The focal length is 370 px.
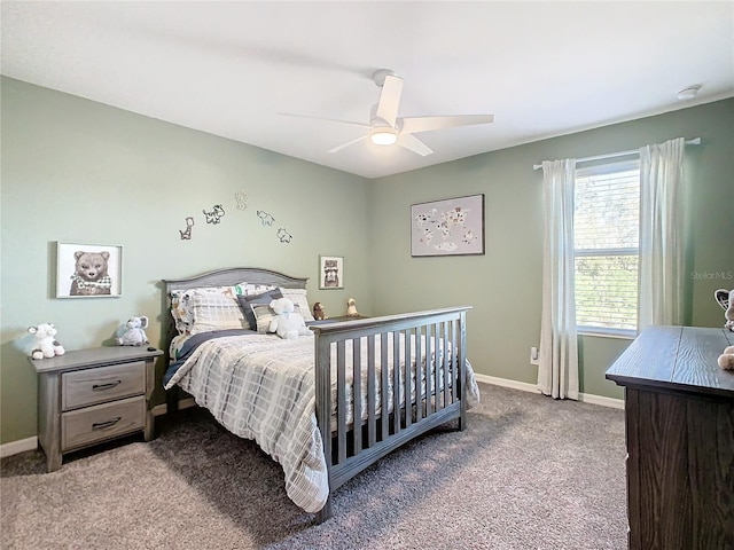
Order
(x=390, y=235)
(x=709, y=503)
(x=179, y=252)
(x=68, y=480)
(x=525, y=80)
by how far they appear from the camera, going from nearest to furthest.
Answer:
(x=709, y=503)
(x=68, y=480)
(x=525, y=80)
(x=179, y=252)
(x=390, y=235)

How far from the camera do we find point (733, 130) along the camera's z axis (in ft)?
8.76

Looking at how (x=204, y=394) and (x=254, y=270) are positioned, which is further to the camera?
(x=254, y=270)

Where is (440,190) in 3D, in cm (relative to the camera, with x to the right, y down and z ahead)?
(87, -99, 429)

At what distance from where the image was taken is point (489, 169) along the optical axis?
390 centimetres

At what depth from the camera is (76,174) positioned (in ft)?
8.69

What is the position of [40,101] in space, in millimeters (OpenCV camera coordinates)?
(-2243, -1195, 2510)

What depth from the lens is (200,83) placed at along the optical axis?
2463mm

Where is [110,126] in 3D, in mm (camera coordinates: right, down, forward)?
(-1971, -1142, 2807)

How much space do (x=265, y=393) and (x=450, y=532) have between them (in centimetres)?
114

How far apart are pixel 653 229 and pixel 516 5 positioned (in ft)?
7.02

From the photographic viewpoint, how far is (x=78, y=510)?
1.78 m

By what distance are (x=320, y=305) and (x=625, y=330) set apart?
294 cm

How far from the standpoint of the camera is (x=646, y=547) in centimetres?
99

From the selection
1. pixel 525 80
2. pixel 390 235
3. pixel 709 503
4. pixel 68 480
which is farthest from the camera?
pixel 390 235

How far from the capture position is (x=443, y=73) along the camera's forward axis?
7.67 ft

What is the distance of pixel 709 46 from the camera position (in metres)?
2.05

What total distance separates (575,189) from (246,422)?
3.32 meters

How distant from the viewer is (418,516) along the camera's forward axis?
5.70 feet

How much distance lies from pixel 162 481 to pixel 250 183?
266 cm

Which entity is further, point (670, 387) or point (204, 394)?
point (204, 394)

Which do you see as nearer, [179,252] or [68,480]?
[68,480]

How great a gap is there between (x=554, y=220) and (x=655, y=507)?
9.21 feet
